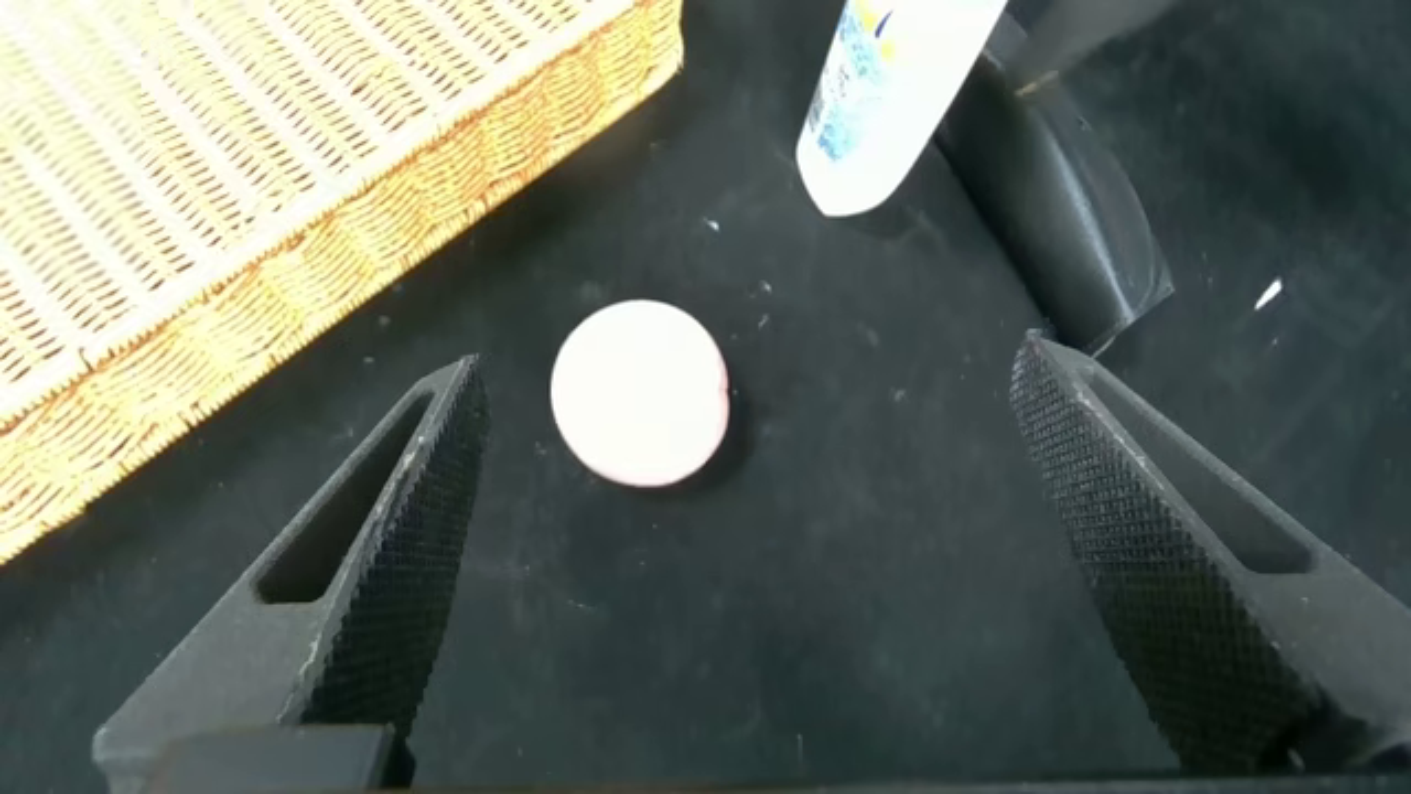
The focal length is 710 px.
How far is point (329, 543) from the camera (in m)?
0.083
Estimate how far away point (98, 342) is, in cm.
21.5
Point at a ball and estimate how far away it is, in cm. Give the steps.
Location: (640, 391)
Opposite edges: (600, 312), (684, 480)
Apparent size = sqrt((684 - 600)^2 + (480 - 312)^2) = 188 px
True size: about 6.8 cm
Distance from the camera = focal length * true size / apparent size = 710 * 6.8 / 188 = 25.7 cm
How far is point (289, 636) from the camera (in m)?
0.070
